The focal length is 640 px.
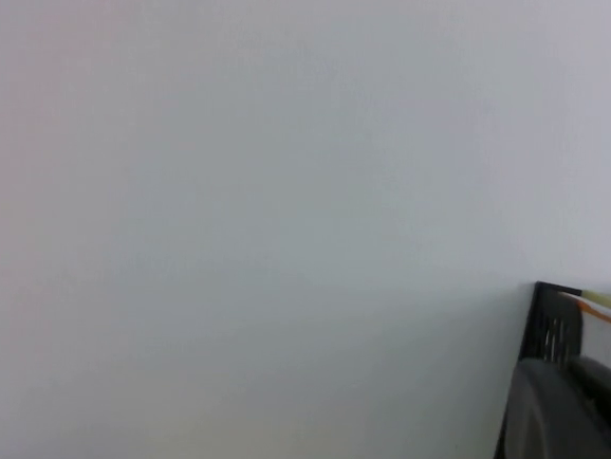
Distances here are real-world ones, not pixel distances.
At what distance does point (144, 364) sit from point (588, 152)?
425mm

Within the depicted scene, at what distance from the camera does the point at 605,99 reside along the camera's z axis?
1.795ft

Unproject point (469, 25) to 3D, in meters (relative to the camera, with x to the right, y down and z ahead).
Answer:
(0.135, -0.167, 0.531)

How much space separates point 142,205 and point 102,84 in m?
0.10

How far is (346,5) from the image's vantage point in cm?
52.4

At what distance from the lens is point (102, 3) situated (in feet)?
1.69

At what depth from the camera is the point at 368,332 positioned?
0.57 m

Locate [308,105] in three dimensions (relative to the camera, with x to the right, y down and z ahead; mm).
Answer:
(2, -103, 535)

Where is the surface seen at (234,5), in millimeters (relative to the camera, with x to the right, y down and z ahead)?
(-57, -179, 521)

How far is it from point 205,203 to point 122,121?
0.309ft

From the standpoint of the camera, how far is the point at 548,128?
547 millimetres

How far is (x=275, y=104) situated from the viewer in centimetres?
53.4

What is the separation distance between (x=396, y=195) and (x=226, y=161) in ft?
0.48

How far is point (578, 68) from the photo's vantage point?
21.33 inches

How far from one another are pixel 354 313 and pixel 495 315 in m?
0.13

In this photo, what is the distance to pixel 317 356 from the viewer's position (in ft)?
1.87

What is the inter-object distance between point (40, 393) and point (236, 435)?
0.17 metres

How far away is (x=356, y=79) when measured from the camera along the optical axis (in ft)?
1.75
